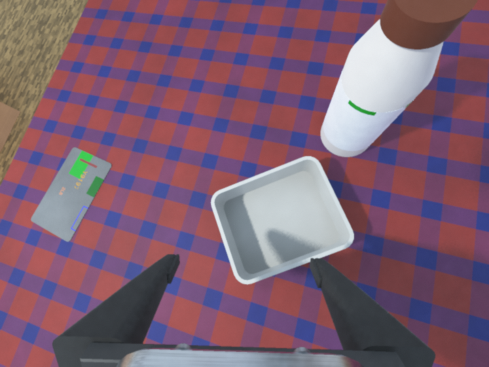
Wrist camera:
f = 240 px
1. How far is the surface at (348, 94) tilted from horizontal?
90 degrees
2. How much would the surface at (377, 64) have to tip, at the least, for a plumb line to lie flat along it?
20 degrees
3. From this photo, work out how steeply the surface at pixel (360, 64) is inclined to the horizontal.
70 degrees
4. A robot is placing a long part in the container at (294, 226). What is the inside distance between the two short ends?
8.4 cm
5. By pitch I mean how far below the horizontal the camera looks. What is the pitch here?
74 degrees
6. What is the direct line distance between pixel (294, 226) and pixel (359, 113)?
10.1 cm
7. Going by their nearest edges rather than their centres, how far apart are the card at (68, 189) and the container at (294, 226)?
12.4 cm
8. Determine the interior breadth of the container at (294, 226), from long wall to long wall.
6.7 cm
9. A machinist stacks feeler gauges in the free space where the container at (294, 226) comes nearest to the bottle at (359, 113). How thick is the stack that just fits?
2.6 cm
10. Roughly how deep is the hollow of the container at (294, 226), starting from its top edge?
3.2 cm
